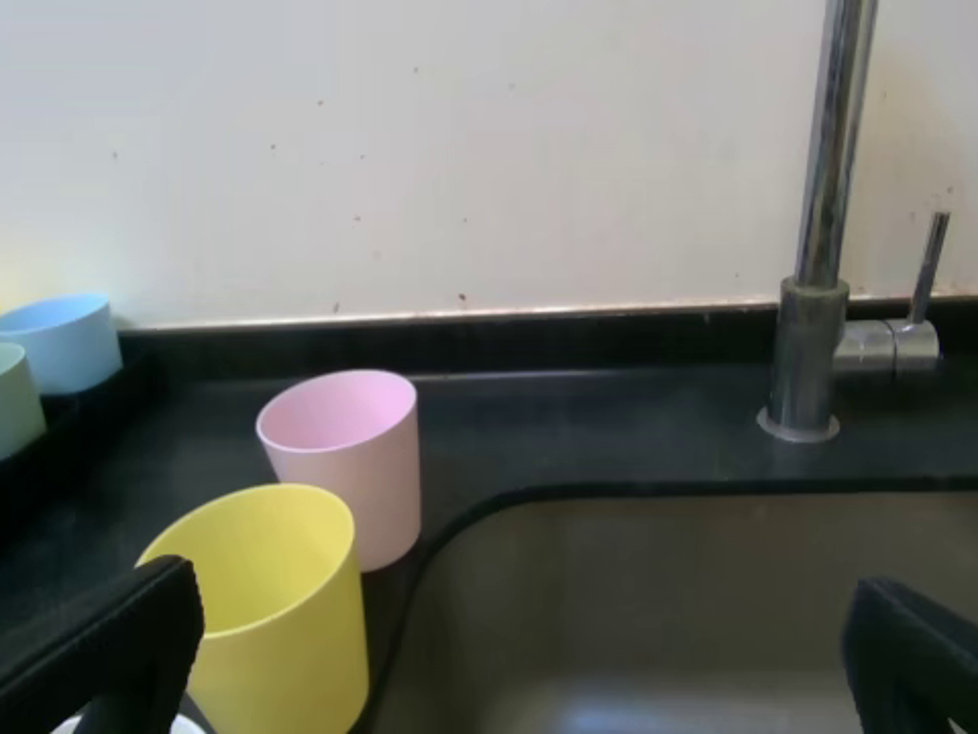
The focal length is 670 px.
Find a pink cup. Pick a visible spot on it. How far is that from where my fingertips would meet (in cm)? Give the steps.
Where the fingertips would meet: at (530, 578), depth ≈ 9.9 cm
Pink cup: at (339, 421), depth ≈ 34.0 cm
Forward = object depth − fingertip depth = 34.0 − 9.9 = 24.1 cm
Right of the fingertips ≈ -9.7 cm
Down from the fingertips ≈ -0.6 cm
Distance = √(forward² + right² + down²) = √(24.1² + (-9.7)² + (-0.6)²) = 26.0 cm
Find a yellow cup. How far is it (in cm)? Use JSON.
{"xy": [280, 671], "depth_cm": 20.6}
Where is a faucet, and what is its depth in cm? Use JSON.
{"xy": [824, 345], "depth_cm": 36.4}
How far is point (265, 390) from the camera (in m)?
0.50
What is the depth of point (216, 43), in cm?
42.3
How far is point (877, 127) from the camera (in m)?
0.42
